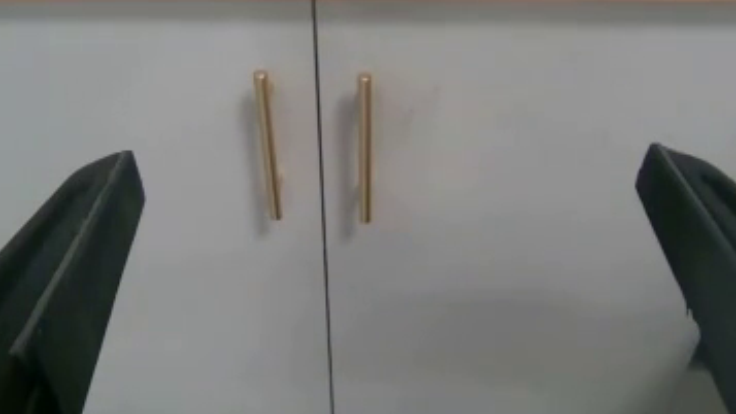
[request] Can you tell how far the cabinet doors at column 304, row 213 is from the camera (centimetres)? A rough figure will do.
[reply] 63 centimetres
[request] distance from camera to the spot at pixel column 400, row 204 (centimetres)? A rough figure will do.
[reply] 63 centimetres
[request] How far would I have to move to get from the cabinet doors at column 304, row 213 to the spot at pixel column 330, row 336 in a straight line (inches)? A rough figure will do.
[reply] 7 inches
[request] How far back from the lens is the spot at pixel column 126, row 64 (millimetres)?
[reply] 534 millimetres
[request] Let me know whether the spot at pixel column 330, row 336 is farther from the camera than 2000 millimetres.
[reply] nope
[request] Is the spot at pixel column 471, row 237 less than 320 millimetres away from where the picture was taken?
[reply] nope
